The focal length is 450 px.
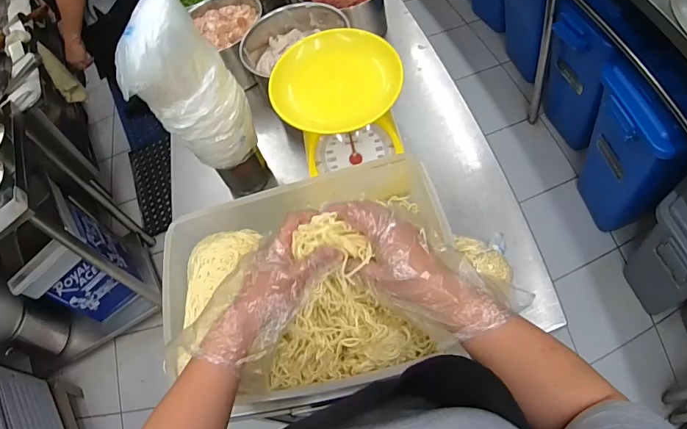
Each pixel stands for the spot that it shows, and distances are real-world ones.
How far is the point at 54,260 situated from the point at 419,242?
1.04 m

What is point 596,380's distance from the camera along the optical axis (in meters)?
0.33

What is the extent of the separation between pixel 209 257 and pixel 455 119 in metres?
0.49

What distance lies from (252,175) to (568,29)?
1.04 m

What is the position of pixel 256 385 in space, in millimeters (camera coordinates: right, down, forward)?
(-79, 168, 413)

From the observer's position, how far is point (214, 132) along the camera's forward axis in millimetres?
508

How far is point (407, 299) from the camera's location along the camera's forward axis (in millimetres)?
410

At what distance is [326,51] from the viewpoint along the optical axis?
516 millimetres

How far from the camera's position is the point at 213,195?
0.67 metres

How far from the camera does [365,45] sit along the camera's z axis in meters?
0.51

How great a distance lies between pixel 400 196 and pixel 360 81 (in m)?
0.17

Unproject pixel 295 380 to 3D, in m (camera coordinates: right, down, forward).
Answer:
(-0.048, 0.182, 0.469)

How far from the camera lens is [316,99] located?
527 mm

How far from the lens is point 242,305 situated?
1.319ft

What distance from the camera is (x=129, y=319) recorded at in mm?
1461

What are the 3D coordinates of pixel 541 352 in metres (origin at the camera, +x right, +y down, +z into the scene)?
(0.171, 0.117, 0.345)
